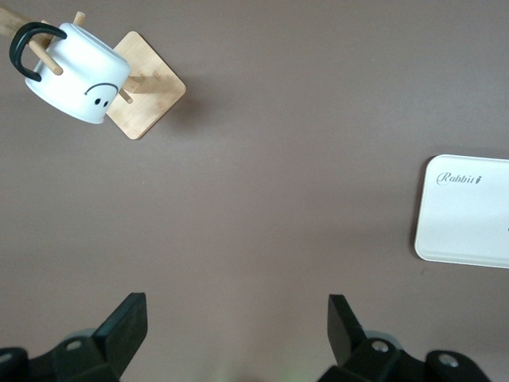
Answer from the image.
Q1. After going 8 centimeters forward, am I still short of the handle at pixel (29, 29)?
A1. yes

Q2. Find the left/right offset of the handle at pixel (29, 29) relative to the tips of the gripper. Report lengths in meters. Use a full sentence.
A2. To line the gripper up with the handle at pixel (29, 29), it needs to move 0.230 meters to the left.

